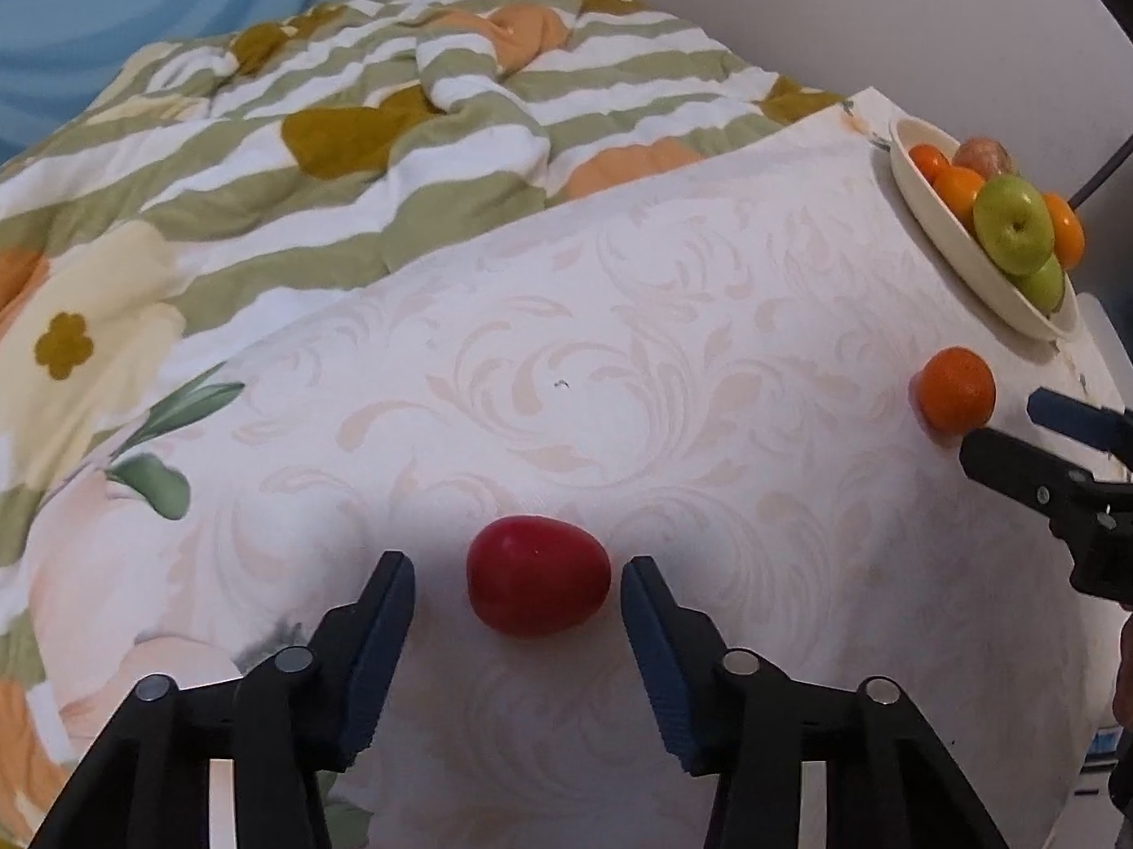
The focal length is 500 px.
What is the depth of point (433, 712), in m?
0.12
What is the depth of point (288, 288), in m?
0.37
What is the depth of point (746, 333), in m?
0.17
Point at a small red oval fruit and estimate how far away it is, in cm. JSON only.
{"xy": [538, 577], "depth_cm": 10.9}
